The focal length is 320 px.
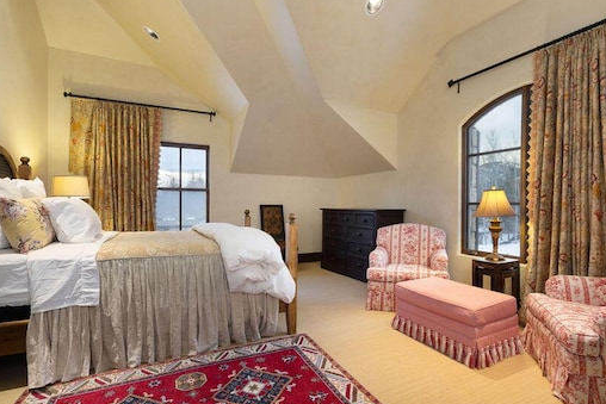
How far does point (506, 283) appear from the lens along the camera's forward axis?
3045 mm

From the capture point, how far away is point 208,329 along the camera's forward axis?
244cm

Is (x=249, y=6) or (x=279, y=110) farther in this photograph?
(x=279, y=110)

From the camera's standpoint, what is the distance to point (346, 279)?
4.73 metres

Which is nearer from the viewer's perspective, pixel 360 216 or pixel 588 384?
pixel 588 384

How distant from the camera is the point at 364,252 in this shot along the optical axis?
178 inches

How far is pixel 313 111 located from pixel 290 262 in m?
2.50

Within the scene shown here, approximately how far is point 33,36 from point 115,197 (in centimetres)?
204

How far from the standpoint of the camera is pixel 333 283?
4.50 metres

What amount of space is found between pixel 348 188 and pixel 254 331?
375 centimetres

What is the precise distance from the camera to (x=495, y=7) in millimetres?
3153

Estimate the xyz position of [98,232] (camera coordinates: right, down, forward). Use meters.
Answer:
(-1.64, 0.25, 2.76)

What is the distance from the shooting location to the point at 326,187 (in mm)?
6178

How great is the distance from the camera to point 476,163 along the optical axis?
353 cm

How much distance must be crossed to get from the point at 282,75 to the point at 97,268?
3022mm

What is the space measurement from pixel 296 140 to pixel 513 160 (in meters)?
3.07

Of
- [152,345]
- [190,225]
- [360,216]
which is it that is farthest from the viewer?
[190,225]

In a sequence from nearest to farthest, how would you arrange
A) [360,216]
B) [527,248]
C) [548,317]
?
[548,317], [527,248], [360,216]

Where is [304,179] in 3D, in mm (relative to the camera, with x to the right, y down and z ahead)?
(59, -421, 6028)

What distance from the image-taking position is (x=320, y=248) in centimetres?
617

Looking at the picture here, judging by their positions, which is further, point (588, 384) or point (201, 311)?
point (201, 311)

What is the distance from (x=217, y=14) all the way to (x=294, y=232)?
246 cm

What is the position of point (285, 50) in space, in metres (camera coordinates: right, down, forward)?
(-0.18, -1.77, 3.83)
